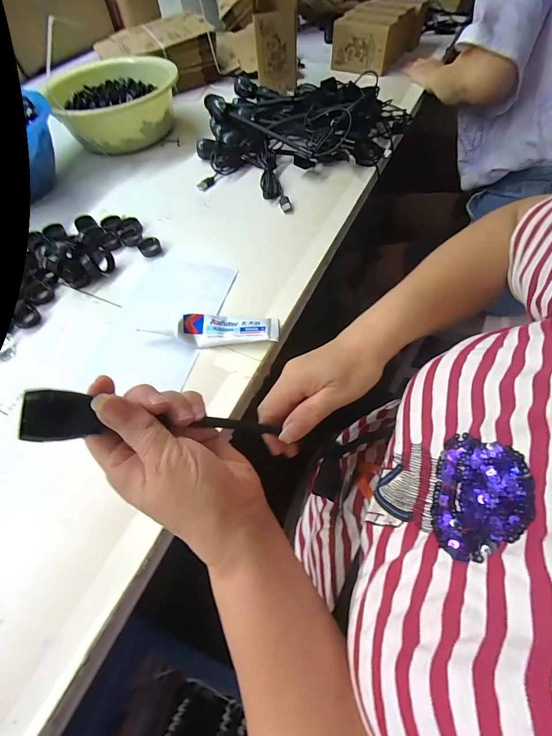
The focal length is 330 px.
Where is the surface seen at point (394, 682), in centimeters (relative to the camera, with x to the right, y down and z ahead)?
(5.4, 14.2, 14.7)

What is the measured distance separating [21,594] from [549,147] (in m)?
0.883

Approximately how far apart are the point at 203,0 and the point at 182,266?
2.944ft

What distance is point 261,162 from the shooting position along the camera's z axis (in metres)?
0.526

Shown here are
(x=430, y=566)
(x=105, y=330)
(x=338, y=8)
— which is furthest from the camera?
(x=338, y=8)

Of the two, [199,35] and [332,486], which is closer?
[332,486]

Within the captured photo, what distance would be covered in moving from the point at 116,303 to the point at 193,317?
11.5 cm

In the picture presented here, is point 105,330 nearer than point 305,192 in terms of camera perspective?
Yes

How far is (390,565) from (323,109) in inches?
24.09

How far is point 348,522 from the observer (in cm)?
26.8

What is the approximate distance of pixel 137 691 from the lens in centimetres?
43.2

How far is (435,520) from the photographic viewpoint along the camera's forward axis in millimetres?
189

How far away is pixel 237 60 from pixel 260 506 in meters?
0.934

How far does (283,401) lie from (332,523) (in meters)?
0.121

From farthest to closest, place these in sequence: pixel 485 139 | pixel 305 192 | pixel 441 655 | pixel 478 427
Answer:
pixel 485 139
pixel 305 192
pixel 478 427
pixel 441 655

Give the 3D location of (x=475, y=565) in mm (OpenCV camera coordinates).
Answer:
(97, 96, 159)

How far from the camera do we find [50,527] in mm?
272

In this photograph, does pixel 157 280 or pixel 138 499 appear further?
pixel 157 280

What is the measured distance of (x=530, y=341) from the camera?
8.27 inches

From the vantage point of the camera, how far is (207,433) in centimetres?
22.8

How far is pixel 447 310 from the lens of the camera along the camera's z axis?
306mm

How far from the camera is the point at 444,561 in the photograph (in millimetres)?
170

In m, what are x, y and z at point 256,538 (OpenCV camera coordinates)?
(-0.011, 0.096, 0.184)
